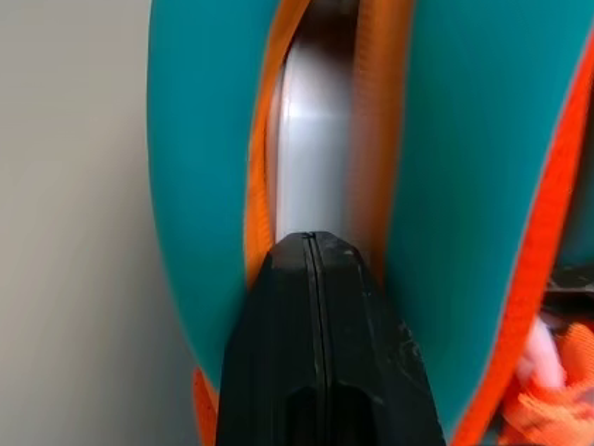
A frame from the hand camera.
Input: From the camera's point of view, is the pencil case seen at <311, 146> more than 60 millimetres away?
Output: yes
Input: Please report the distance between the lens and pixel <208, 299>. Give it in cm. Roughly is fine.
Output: 11 centimetres
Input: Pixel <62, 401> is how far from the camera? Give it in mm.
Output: 239 millimetres
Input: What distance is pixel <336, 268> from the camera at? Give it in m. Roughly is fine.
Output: 0.10 metres
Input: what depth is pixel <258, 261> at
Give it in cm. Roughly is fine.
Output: 11 centimetres
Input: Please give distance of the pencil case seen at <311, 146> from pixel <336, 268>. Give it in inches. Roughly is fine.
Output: 1 inch
